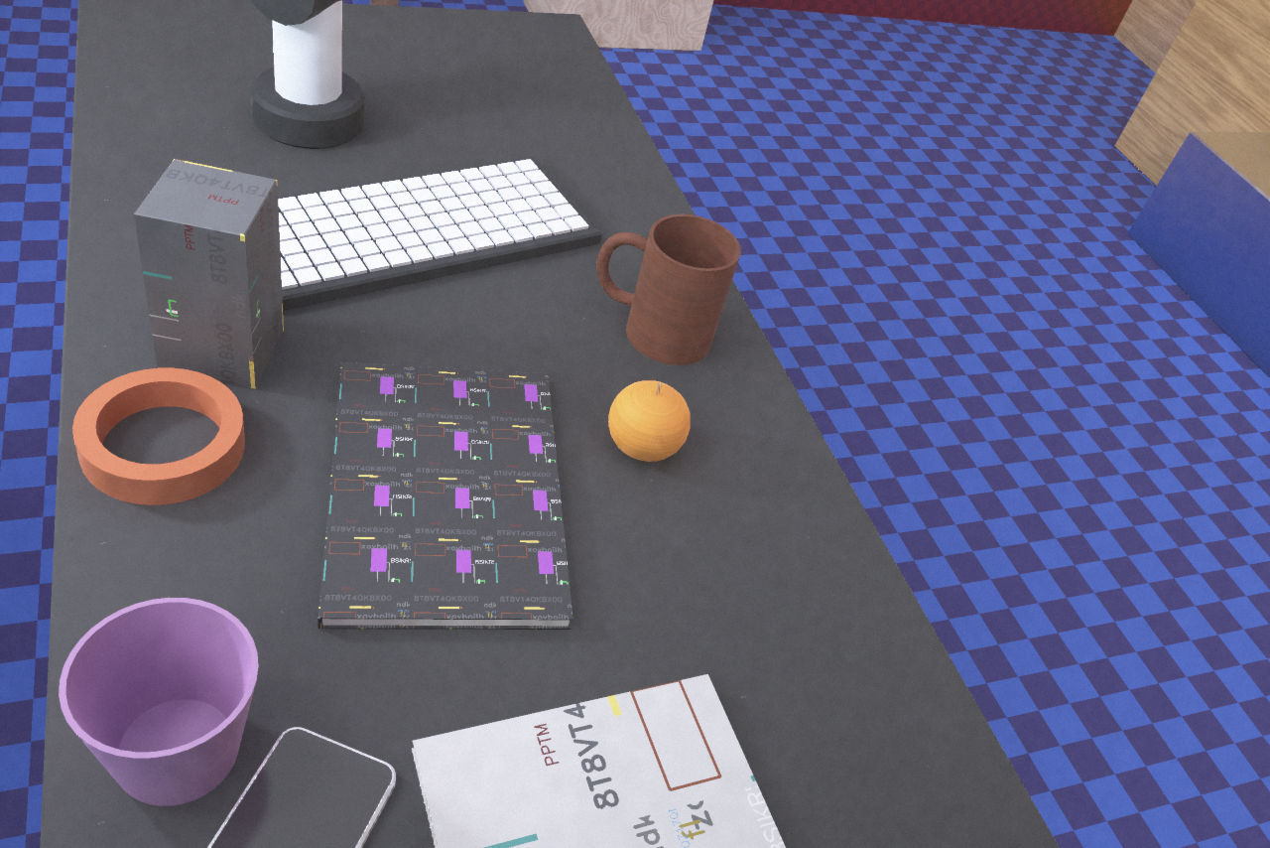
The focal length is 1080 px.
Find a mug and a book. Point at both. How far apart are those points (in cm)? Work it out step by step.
Mug: pixel (675, 289), depth: about 83.5 cm
Book: pixel (444, 502), depth: about 72.4 cm
Difference in the image plane: about 22.3 cm
Depth difference = 83.5 - 72.4 = 11.1 cm
Straight-line distance = sqrt(difference in the image plane^2 + depth difference^2) = sqrt(22.3^2 + 11.1^2) = 24.9 cm
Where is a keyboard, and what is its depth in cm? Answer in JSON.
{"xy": [423, 228], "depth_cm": 92.3}
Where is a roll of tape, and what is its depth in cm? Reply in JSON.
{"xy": [167, 476], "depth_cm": 68.0}
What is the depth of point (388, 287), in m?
0.882
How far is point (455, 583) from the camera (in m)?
0.681
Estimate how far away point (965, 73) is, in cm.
319.3
